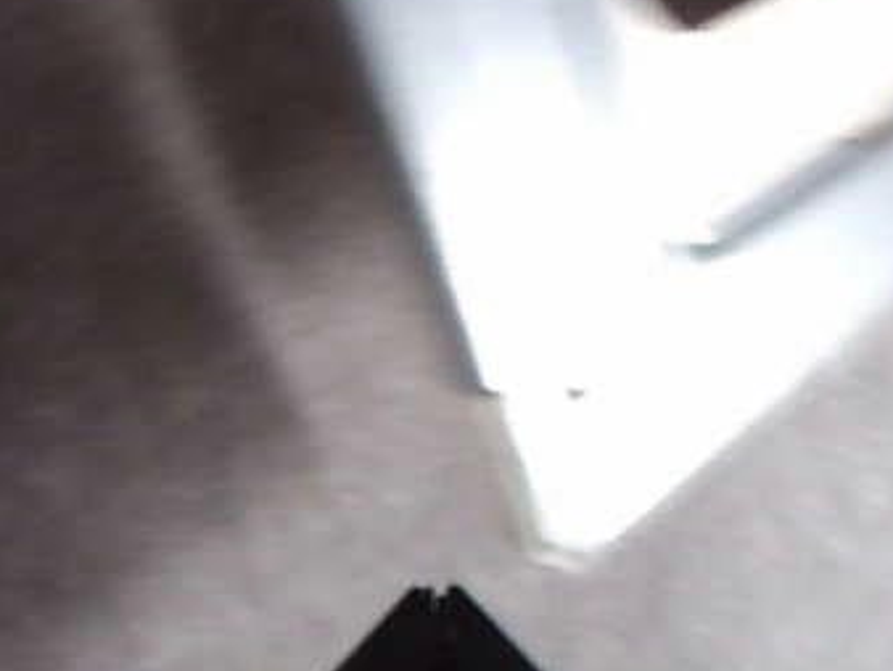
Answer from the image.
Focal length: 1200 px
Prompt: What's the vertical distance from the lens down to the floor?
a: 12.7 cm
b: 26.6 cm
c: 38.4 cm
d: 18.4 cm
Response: a

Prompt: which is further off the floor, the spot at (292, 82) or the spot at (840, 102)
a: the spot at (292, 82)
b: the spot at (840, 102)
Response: b

